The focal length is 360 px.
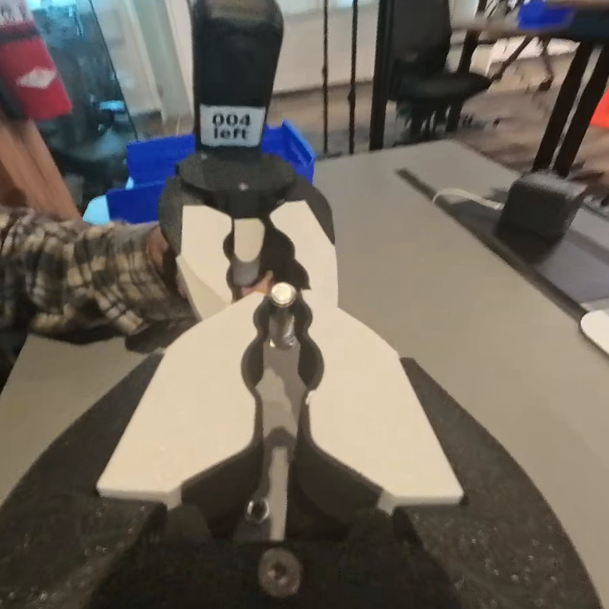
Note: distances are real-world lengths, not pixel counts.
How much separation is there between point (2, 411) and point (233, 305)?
35.4 cm

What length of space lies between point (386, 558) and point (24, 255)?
0.442 metres

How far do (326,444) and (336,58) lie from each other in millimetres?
5435

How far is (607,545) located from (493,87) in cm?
515.4

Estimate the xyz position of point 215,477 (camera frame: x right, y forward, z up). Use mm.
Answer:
(-16, 63, -32)

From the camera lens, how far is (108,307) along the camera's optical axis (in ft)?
1.160

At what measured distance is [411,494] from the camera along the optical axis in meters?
0.063

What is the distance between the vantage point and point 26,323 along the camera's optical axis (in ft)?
1.321

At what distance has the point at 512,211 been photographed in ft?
1.689

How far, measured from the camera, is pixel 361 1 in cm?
441.9

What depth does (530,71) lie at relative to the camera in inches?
184.86

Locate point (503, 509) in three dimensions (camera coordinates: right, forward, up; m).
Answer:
(0.033, 0.062, -0.035)

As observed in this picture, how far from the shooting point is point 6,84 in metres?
0.608

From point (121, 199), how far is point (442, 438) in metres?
0.493

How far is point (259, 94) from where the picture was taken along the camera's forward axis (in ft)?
0.697

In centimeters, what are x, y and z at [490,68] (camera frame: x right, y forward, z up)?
(235.3, 501.8, 301.3)

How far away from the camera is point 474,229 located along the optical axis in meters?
0.528
